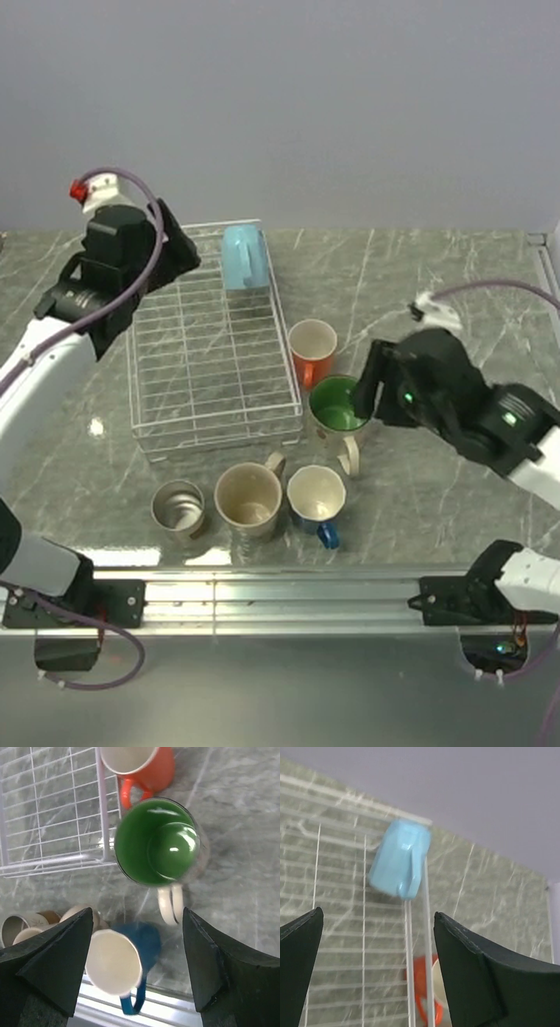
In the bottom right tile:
On which side, left or right, of the fingers is the blue mug at column 401, row 858?
right
What's the distance to the blue mug at column 401, row 858 from the camera position? Roughly is fine.
roughly 343 millimetres
